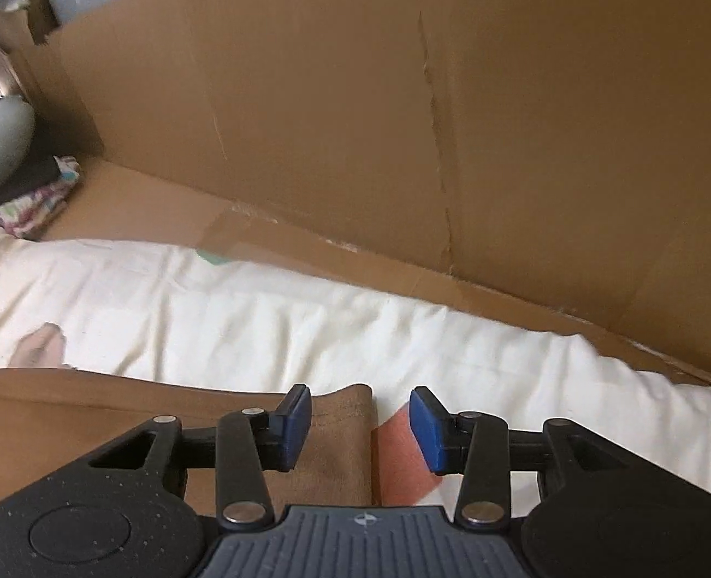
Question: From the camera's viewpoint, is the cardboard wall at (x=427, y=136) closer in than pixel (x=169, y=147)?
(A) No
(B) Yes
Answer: B

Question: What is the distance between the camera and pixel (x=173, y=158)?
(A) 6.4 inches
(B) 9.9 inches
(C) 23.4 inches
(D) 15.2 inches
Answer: D

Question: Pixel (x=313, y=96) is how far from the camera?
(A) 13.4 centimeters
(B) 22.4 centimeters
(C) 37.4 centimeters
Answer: B

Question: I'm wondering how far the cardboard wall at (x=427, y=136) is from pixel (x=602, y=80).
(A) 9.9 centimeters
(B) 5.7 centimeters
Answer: A

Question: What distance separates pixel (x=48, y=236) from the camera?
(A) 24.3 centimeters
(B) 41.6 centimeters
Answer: B

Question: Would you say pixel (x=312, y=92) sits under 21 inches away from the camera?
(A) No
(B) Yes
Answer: B

